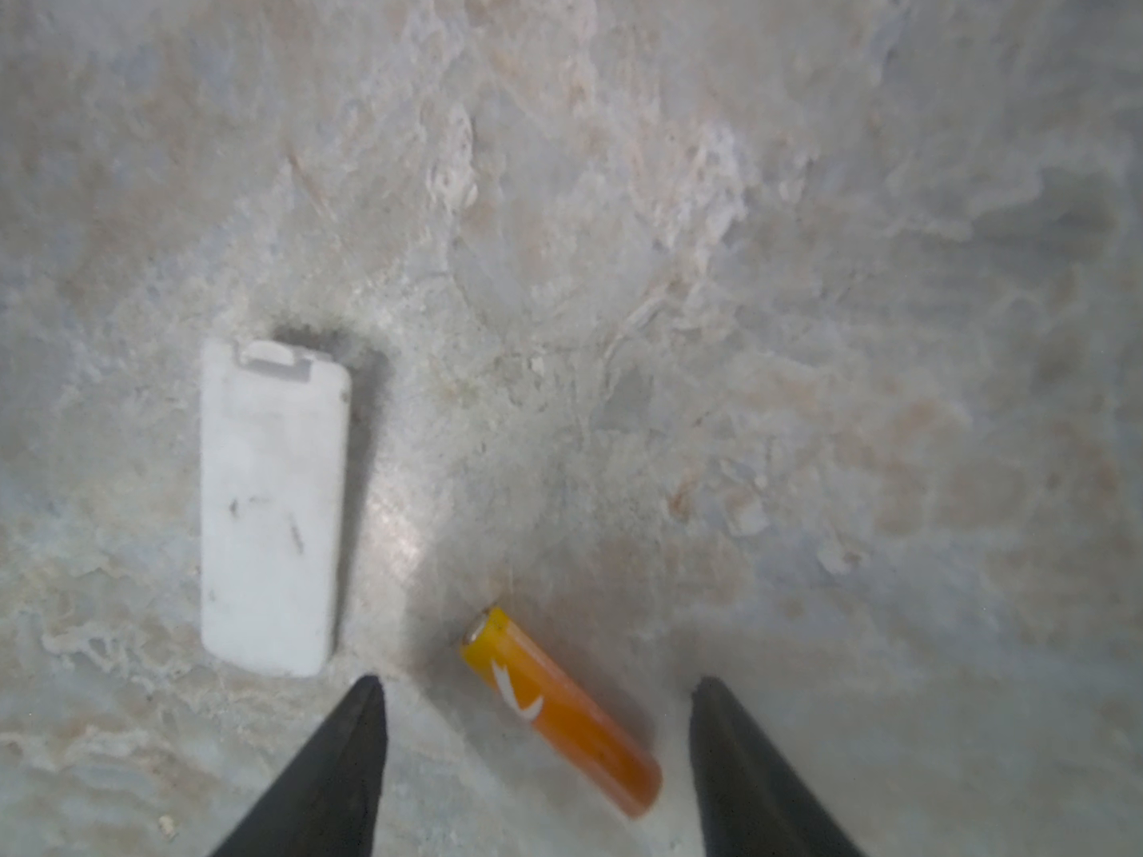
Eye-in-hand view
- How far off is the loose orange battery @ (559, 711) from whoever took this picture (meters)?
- 0.094 meters
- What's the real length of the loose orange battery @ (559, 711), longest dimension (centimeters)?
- 4.3 centimeters
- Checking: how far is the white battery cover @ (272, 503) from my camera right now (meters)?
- 0.094 meters
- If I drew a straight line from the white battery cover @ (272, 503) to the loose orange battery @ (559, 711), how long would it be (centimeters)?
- 6.1 centimeters
